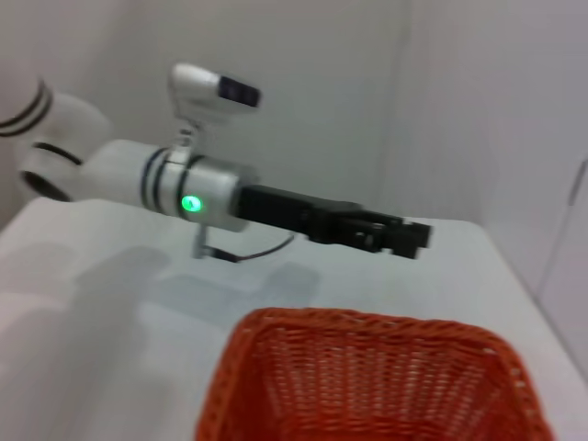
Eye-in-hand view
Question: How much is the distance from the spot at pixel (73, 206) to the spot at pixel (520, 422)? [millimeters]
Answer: 566 mm

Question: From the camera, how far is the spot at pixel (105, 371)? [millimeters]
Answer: 458 mm

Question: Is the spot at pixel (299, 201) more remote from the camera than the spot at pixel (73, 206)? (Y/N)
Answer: N

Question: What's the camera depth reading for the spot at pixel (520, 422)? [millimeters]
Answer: 339 mm

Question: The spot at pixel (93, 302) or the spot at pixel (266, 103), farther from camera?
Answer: the spot at pixel (266, 103)

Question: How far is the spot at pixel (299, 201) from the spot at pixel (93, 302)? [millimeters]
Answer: 243 mm

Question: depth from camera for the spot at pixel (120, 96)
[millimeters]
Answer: 792 mm

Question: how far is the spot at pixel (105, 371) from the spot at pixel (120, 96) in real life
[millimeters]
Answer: 458 mm

